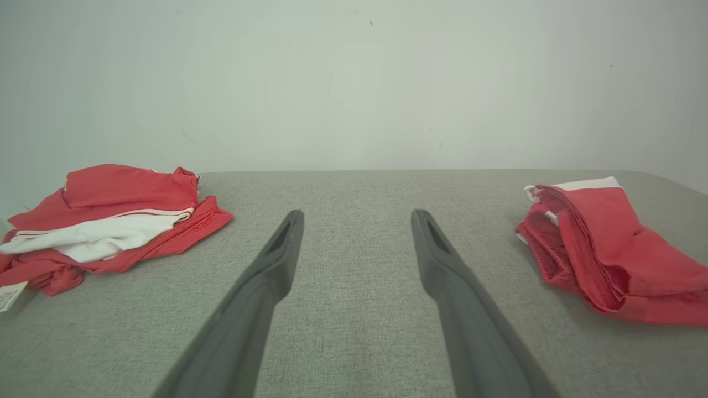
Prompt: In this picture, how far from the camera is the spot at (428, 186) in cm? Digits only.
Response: 40.9

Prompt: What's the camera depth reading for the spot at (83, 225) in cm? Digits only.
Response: 25.8

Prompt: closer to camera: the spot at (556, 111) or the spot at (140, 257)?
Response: spot at (140, 257)

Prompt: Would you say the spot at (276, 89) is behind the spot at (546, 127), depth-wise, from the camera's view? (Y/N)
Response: N

